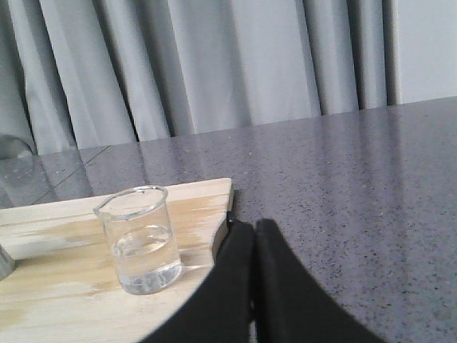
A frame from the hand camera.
<question>In this image, how far are the gripper's fingertips from the wooden board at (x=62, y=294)? Answer in cm. Round it.</question>
<answer>23</answer>
